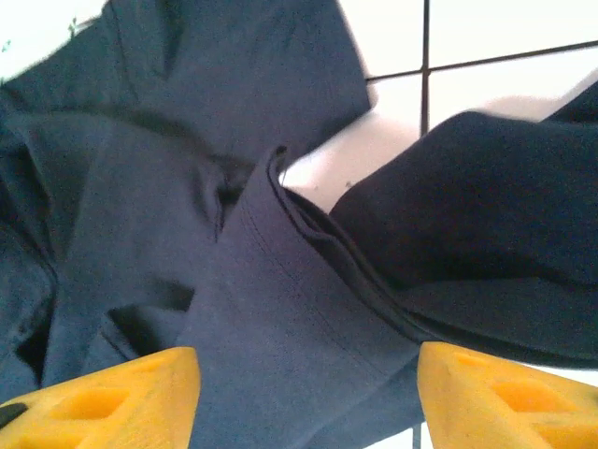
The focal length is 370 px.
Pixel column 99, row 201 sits 22.1 cm from the camera.
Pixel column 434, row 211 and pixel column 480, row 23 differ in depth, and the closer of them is pixel column 434, row 211.
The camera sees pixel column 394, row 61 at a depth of 19.3 cm.
